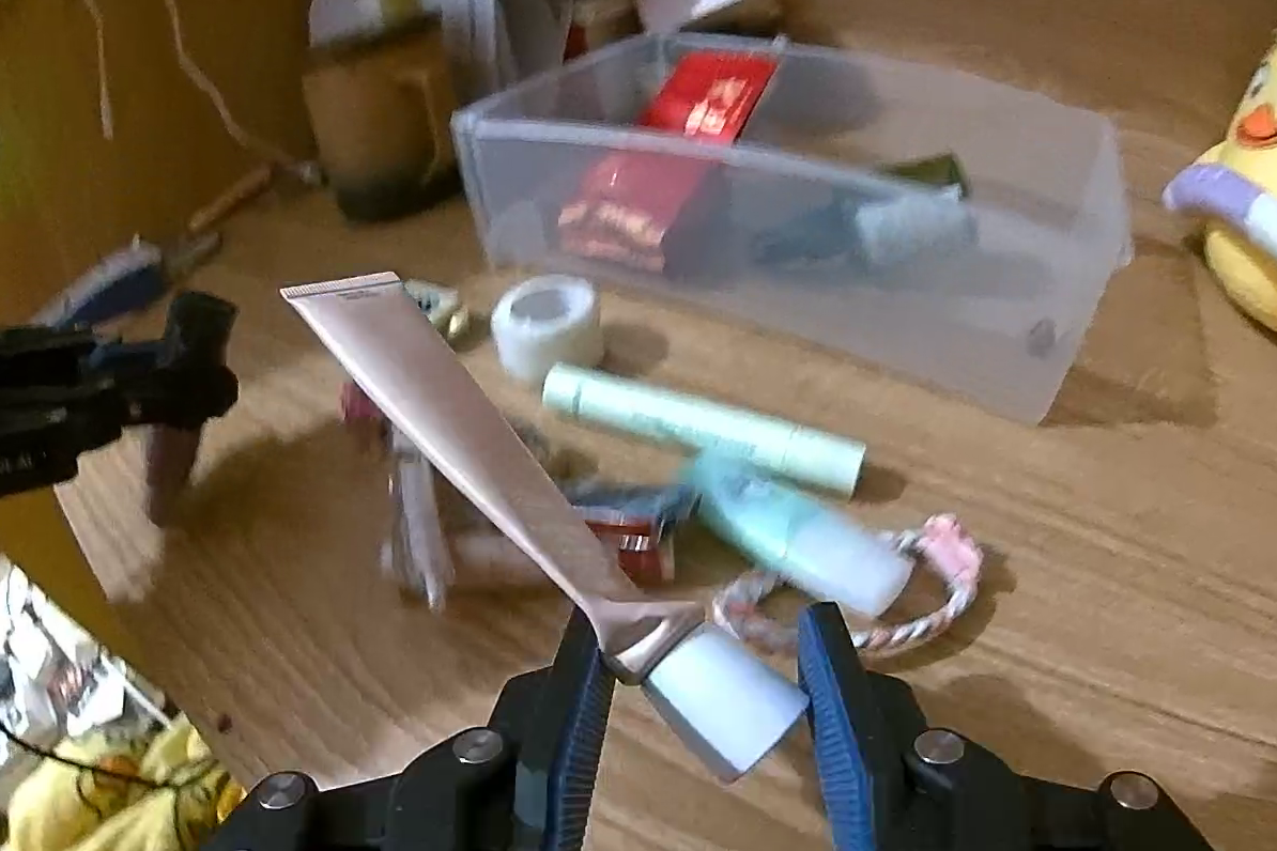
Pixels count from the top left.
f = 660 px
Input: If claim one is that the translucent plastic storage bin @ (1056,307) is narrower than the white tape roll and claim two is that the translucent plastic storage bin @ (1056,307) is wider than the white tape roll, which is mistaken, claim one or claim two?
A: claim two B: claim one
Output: B
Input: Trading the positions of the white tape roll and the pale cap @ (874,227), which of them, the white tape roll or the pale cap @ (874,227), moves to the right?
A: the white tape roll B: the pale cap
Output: A
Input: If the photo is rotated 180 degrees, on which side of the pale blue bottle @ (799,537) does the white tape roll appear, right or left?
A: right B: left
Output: A
